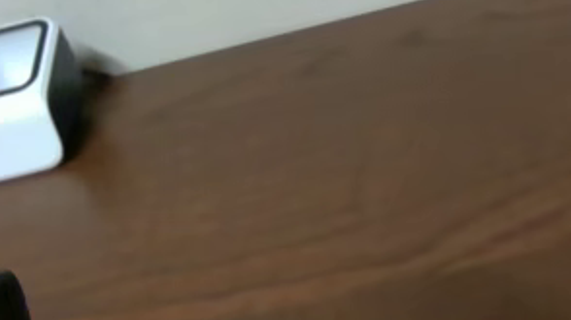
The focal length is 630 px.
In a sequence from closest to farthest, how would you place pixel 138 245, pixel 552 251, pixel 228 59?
pixel 552 251
pixel 138 245
pixel 228 59

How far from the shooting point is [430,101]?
43.5 centimetres

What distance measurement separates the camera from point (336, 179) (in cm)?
39.6

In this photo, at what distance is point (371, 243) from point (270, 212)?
0.239 feet

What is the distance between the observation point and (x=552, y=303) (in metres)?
0.279

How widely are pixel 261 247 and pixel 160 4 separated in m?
0.303

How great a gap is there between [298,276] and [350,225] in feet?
0.141

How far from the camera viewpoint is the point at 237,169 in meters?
0.434

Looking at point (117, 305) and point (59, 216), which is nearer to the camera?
point (117, 305)

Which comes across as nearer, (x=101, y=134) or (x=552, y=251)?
(x=552, y=251)

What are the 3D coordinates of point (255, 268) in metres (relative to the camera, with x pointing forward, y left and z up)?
(0.353, 0.015, -0.058)

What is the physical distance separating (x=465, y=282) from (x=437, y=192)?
0.221 feet

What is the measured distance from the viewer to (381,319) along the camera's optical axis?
0.987 feet

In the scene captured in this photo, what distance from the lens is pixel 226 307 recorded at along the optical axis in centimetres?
33.6

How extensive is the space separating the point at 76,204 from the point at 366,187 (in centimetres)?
20.6

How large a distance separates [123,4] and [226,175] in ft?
0.776

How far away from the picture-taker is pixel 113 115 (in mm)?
551

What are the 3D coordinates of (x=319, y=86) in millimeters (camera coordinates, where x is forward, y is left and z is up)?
(496, -28, 59)

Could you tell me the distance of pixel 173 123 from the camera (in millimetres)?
509

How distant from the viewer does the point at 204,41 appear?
59.8 cm

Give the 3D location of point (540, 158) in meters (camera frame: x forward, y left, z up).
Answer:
(0.357, -0.149, 0.001)

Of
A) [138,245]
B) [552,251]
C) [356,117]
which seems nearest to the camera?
[552,251]

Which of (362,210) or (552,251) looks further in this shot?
(362,210)
